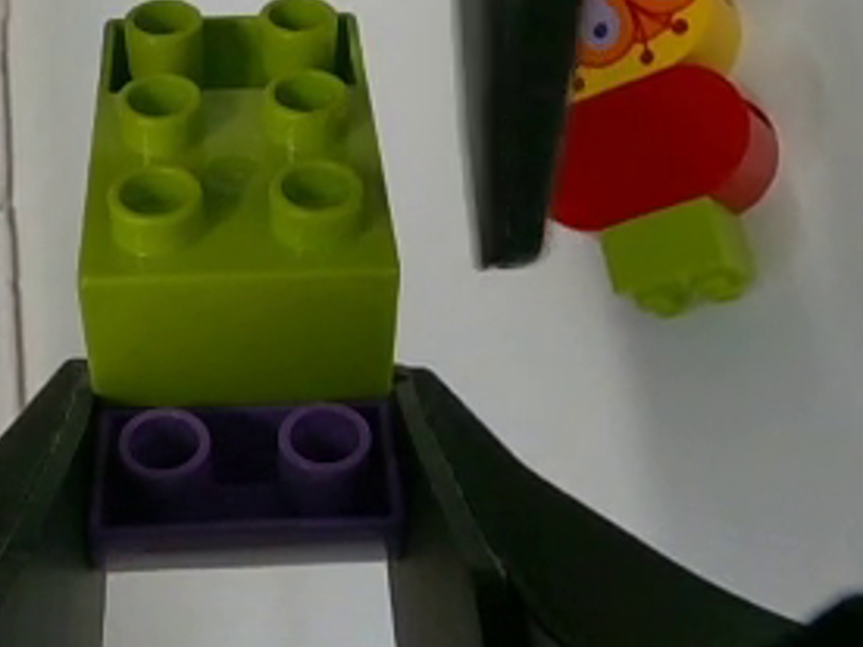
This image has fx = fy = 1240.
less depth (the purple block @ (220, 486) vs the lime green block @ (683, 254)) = purple block
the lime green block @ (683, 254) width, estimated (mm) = 38
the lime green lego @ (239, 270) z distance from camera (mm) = 121
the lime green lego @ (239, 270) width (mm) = 31
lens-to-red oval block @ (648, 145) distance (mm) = 336
